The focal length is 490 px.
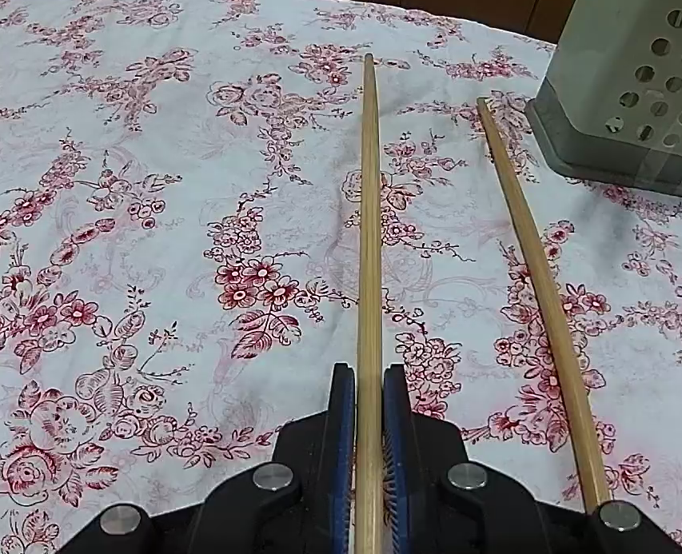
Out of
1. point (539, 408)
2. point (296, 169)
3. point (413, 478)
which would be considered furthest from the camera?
point (296, 169)

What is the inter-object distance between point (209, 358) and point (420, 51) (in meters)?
0.21

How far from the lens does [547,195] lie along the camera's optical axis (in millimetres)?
194

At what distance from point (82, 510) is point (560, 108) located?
0.773 ft

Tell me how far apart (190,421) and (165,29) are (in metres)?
0.22

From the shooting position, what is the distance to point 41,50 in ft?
0.72

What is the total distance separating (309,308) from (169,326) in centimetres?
4.2

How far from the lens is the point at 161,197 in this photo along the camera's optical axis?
0.543 feet

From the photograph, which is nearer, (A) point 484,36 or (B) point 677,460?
(B) point 677,460

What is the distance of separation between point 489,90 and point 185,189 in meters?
0.17

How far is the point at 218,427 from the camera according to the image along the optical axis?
0.12 m

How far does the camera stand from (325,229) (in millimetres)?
166

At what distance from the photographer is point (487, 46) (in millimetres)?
273

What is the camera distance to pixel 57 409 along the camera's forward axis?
115 mm

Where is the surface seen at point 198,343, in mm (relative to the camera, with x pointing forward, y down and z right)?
(135, 19, -40)

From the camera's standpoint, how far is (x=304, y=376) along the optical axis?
134mm

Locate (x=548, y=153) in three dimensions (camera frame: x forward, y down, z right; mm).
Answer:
(210, -57, 96)

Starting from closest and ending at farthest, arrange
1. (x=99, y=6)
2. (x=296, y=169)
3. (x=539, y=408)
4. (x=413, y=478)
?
(x=413, y=478), (x=539, y=408), (x=296, y=169), (x=99, y=6)

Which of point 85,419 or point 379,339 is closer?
point 85,419

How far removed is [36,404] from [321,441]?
0.08 m

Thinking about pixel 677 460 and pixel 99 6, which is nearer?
pixel 677 460

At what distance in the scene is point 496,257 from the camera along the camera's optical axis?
0.17 metres

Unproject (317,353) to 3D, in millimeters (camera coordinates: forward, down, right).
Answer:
(138, 22, -7)
